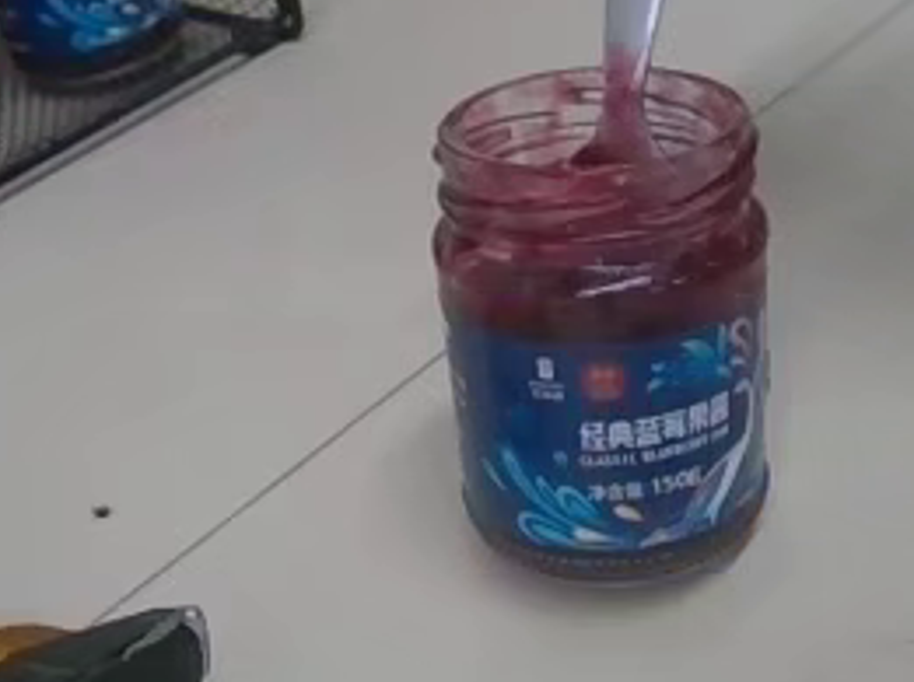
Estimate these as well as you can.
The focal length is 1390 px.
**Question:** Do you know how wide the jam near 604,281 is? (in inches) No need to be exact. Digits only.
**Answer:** 2

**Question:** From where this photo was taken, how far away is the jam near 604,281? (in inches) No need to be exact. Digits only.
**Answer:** 8

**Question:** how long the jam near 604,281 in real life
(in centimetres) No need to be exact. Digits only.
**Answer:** 9

